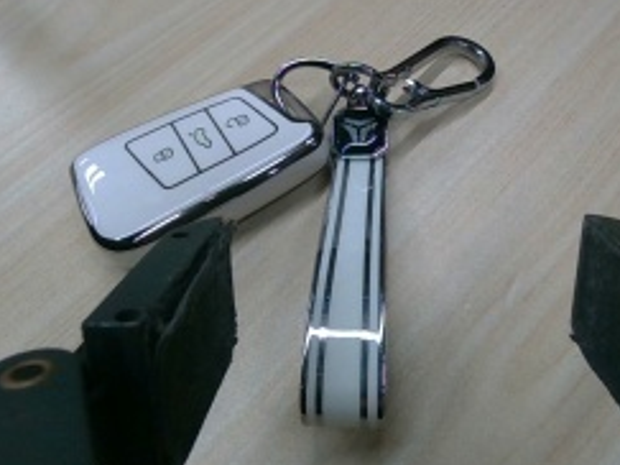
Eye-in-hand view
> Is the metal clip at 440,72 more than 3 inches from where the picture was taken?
Yes
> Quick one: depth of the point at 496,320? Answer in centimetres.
13.2
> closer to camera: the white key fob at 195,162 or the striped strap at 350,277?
striped strap
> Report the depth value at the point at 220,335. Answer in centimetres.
9.2
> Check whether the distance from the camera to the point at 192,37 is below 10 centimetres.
No
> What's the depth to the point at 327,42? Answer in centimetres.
18.3
